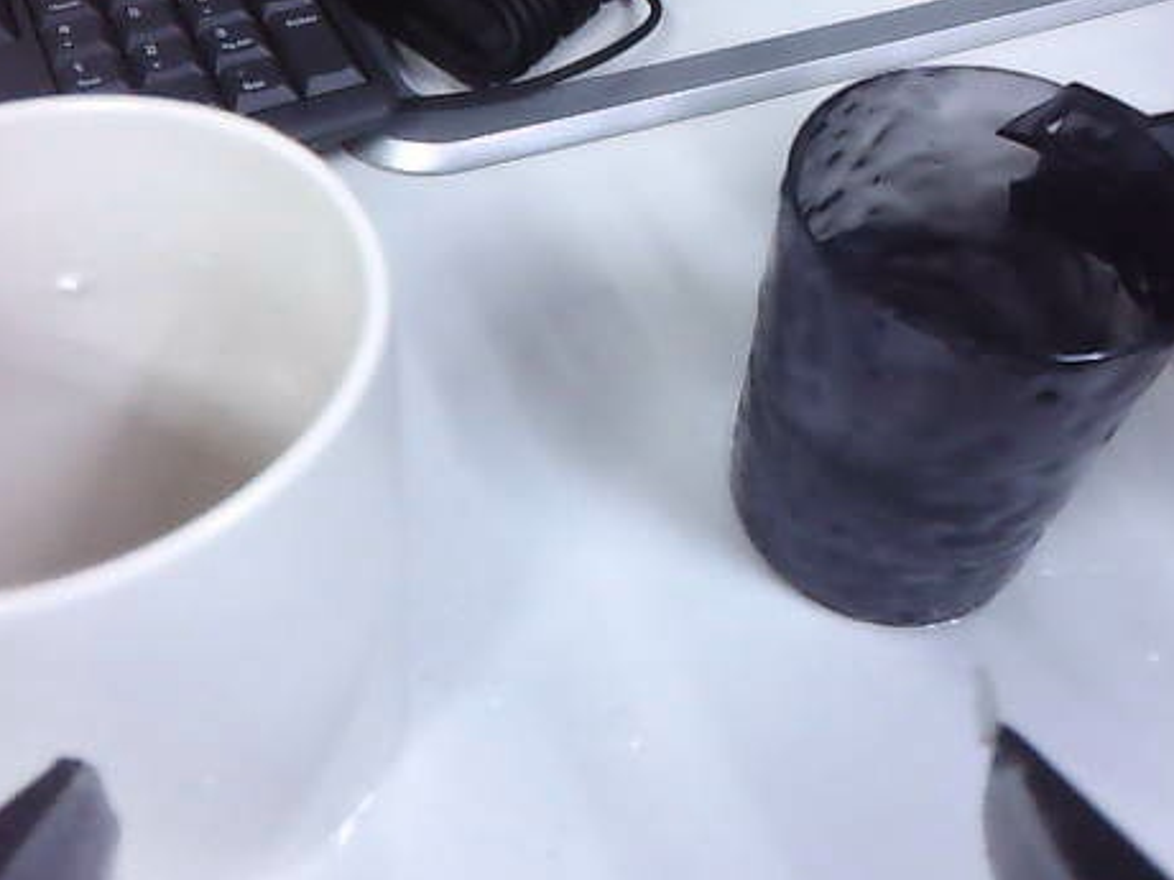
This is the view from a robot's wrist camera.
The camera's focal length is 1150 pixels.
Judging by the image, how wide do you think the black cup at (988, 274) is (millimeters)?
66 mm.
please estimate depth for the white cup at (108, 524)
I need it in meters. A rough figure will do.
0.22 m.
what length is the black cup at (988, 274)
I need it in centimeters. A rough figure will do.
12 cm.
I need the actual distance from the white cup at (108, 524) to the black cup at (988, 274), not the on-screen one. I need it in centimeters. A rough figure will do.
18 cm.
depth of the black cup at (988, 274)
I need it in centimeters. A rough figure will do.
23 cm.
